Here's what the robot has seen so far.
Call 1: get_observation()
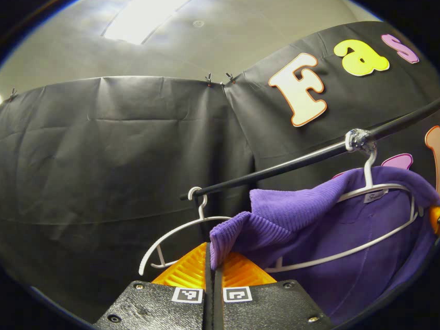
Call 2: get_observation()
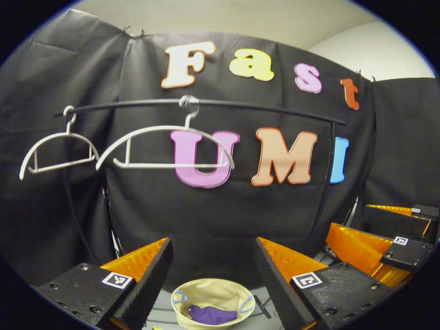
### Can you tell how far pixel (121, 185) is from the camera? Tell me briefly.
66.2 cm.

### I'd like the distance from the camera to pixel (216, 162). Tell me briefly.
About 70.2 cm from the camera.

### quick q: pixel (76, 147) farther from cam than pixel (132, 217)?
no

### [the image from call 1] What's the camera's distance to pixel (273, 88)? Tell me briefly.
Looks like 64.2 cm.

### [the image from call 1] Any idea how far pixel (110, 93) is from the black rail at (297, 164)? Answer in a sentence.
The distance is about 68.9 cm.

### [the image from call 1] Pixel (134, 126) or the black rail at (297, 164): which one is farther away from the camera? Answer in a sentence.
I'd go with pixel (134, 126).

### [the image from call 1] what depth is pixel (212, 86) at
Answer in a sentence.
That's 81.4 cm.

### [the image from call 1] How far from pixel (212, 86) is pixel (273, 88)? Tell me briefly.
Approximately 33.9 cm.

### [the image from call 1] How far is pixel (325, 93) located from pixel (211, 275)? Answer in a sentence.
The distance is about 64.9 cm.

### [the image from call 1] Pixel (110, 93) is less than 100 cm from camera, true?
yes

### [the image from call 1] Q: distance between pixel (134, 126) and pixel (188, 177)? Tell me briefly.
27.9 cm

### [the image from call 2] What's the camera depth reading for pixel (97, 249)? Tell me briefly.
Approximately 53.9 cm.

